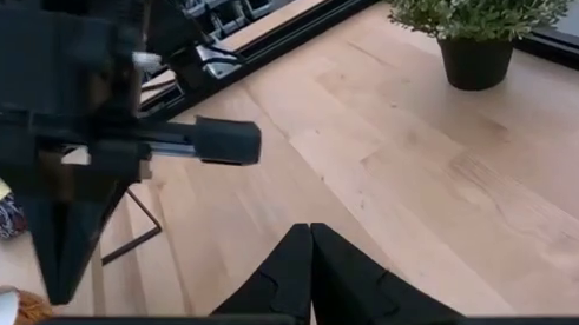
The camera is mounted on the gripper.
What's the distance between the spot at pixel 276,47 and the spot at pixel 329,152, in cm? approximately 29.4 centimeters
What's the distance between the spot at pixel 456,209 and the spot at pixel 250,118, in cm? approximately 32.8 centimeters
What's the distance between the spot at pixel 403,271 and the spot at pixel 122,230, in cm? approximately 36.3 centimeters
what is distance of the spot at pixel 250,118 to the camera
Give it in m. approximately 0.583 meters
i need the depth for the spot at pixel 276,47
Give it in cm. approximately 68.2 centimeters
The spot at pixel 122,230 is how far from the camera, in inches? approximately 19.5 inches
